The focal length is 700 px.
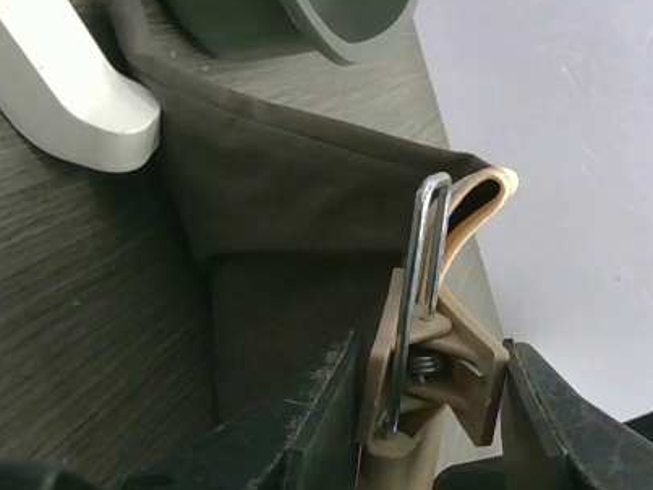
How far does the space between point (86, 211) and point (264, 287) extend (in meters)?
0.062

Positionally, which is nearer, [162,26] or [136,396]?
[136,396]

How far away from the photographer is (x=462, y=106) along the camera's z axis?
29.48 inches

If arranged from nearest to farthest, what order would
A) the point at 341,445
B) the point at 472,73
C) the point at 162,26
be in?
1. the point at 341,445
2. the point at 162,26
3. the point at 472,73

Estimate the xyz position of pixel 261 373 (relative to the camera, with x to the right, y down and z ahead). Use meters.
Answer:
(-0.023, 0.048, 0.264)

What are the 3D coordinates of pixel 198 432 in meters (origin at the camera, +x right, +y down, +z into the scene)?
(-0.044, 0.066, 0.256)

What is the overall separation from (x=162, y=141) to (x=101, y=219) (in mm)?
32

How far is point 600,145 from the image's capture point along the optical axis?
71.2cm

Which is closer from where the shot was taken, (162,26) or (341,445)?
(341,445)

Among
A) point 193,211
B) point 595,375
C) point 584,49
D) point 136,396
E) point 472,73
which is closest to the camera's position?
point 136,396

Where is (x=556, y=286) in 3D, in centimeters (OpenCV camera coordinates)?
(26.5, 4.7, 77.6)

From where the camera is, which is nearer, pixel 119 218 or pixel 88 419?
pixel 88 419

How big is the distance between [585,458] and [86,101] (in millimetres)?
181

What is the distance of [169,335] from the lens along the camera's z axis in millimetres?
256

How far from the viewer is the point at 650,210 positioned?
28.09 inches

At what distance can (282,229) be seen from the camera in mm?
237

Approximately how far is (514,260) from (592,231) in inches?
3.70

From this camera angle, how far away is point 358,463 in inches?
5.20

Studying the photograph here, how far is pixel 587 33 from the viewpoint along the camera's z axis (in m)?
0.685

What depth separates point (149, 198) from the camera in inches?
10.40

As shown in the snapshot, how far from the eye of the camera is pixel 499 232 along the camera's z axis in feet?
2.556

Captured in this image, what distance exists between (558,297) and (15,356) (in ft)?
2.225

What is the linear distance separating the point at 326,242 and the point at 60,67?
9.0 centimetres
